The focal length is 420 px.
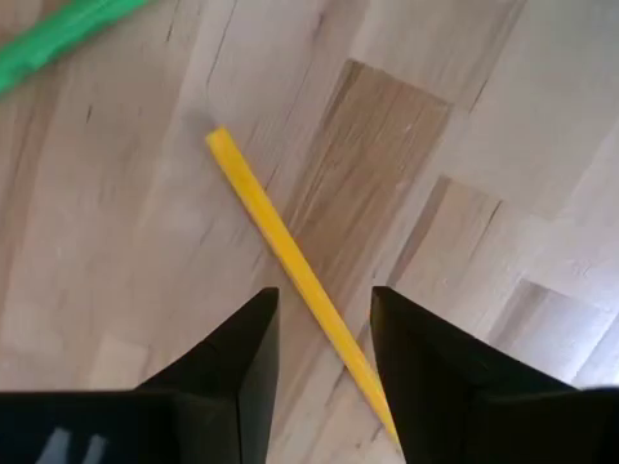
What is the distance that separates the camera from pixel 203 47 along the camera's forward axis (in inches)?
5.00

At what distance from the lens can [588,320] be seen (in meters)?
0.166

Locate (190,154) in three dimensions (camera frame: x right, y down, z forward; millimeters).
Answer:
(-39, -26, 136)

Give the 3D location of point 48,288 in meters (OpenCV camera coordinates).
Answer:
(-0.093, 0.020, 0.144)

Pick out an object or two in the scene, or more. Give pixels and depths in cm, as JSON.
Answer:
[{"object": "yellow pencil", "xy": [302, 276], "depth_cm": 14.5}, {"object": "bright green pen", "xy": [52, 50], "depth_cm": 11.8}]

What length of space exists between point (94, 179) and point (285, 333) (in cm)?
8.6

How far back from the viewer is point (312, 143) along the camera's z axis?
13.9 cm

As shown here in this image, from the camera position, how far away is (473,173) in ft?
0.474

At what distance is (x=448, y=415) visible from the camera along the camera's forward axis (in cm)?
6.7

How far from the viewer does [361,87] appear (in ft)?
0.441

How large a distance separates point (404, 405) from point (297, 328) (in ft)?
0.248

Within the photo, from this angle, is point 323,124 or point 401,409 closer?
point 401,409

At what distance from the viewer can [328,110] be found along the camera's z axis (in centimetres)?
13.6

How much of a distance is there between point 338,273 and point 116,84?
0.315 feet

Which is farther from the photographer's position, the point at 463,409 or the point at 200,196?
the point at 200,196

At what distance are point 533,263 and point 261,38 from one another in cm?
12.4

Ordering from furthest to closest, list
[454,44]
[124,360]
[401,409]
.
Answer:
[124,360] > [454,44] > [401,409]

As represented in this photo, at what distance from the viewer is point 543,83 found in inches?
5.42
